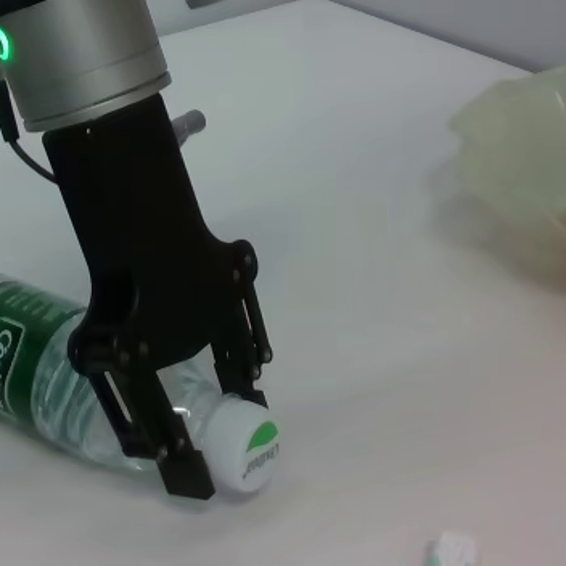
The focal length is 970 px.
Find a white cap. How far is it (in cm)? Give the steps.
Location: (243, 430)
Edge pixels: (229, 487), (252, 402)
Span in the image = sqrt((252 - 229)^2 + (487 - 402)^2) = 88 px
Real span ≈ 3.3 cm
Depth = focal length * real span / span in the image = 970 * 3.3 / 88 = 36.4 cm
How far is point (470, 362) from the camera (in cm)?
44.7
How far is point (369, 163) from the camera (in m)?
0.653
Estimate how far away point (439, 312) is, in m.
0.485
